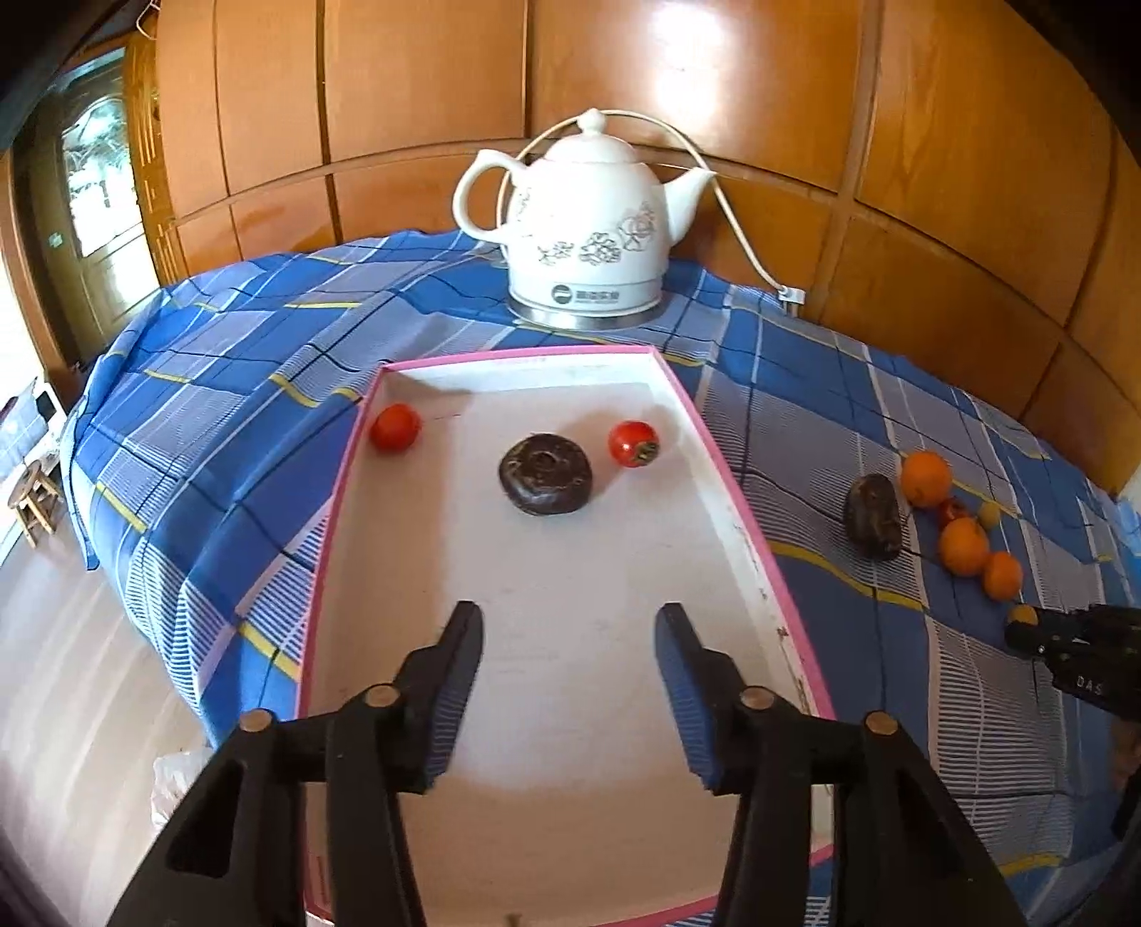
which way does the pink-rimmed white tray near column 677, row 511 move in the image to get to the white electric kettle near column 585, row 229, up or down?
up
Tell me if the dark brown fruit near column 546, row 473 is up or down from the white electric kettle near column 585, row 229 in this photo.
down
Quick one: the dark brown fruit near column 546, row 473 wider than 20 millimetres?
yes
